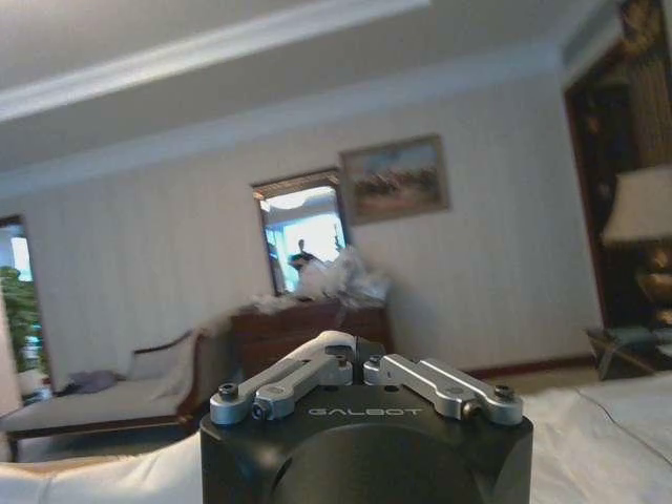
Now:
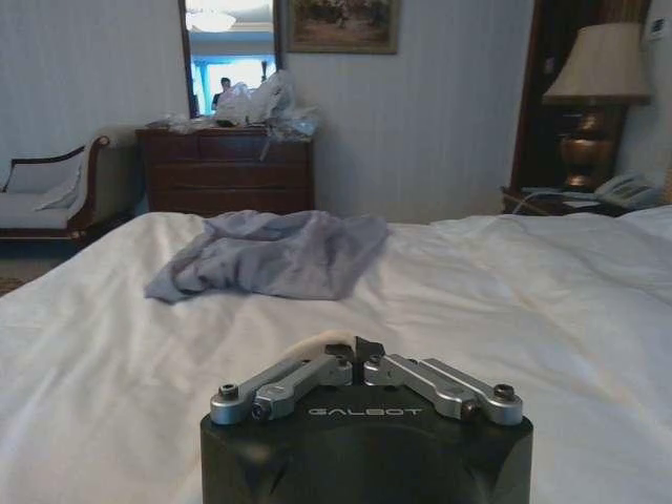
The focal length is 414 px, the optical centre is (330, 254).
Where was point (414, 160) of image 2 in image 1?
[489, 300]
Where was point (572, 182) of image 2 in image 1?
[664, 318]
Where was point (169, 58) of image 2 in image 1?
[254, 249]
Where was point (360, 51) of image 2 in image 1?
[416, 213]
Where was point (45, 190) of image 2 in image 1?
[158, 375]
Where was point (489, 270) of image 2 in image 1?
[577, 479]
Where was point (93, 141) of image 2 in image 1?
[197, 334]
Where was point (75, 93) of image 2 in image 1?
[181, 290]
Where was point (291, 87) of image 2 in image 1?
[358, 259]
